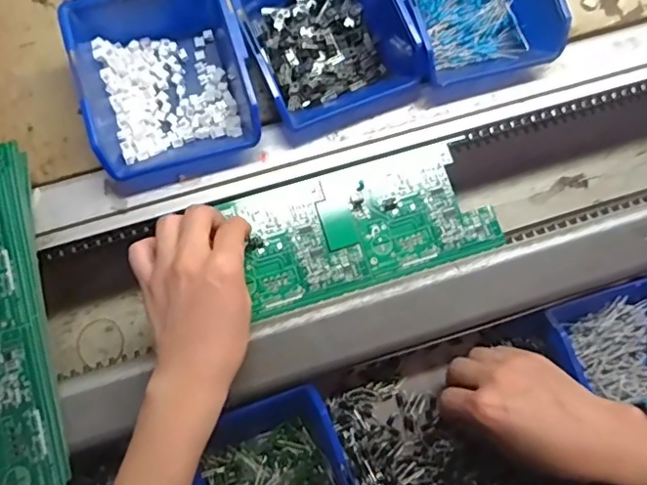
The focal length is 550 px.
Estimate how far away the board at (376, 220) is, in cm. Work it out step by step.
Endpoints: (246, 283), (489, 207)
Physical size ≈ 20.0 cm
Size in the image = √((489 − 246)² + (283 − 207)²) = 255 px
Depth = focal length × physical size / size in the image = 550 × 20.0 / 255 = 43.1 cm
